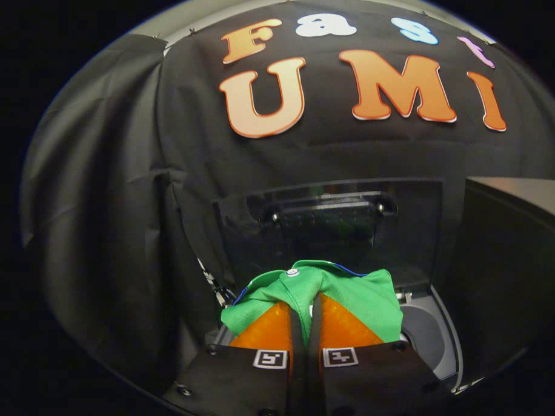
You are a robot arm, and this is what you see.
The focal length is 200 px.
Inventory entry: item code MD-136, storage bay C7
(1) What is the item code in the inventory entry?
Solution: MD-136
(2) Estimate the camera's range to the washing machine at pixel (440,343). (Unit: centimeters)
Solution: 14.3
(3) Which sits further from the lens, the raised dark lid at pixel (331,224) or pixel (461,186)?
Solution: pixel (461,186)
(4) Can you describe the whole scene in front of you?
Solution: A black cloth backdrop hangs behind the scene, with large decorative letters across its top. Below it is a machine with a dark lid standing open, and a dark boxy object stands to the right. In the foreground, your two orange gripper fingers are at a bunched green cloth.
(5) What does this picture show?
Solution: Your gripper's orange fingers are at a piece of green fabric in front of a raised dark lid, with a black curtain bearing colourful letters behind.
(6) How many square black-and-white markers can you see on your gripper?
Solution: There are two markers.
